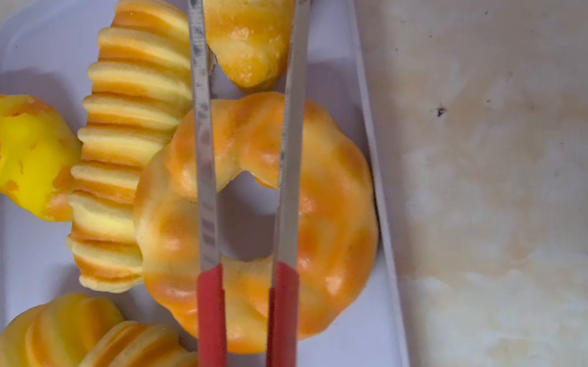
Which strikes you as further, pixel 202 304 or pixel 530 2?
pixel 530 2

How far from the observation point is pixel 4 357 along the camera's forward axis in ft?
0.658

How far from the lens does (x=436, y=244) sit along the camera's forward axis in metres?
0.179

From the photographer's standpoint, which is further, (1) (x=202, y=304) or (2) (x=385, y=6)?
(2) (x=385, y=6)

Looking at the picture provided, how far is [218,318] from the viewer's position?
0.266ft

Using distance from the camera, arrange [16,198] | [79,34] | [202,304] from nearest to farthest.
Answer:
[202,304] < [16,198] < [79,34]

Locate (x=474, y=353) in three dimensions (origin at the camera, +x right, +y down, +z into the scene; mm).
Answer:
(68, 61, 169)

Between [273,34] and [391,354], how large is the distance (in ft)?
0.433

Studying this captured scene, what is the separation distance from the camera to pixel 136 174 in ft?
0.638

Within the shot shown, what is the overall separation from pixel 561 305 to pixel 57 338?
0.726 ft

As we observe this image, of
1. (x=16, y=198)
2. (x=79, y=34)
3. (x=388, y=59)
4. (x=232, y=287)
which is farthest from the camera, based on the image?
(x=79, y=34)

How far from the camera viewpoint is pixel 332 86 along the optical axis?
20.0 centimetres

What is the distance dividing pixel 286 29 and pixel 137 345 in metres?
0.148

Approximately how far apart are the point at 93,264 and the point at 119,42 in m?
0.104

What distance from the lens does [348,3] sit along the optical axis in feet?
0.623

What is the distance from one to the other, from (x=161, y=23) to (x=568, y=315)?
20.3 centimetres

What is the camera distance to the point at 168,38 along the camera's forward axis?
0.202m

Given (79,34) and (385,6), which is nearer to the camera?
(385,6)

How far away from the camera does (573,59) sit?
0.556 feet

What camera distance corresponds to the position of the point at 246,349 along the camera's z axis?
170 millimetres

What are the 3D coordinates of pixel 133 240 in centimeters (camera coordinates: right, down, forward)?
(-7.8, 2.6, 19.7)

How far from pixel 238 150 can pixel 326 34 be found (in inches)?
2.71

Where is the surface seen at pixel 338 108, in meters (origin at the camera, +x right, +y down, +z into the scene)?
(0.019, -0.032, 0.197)
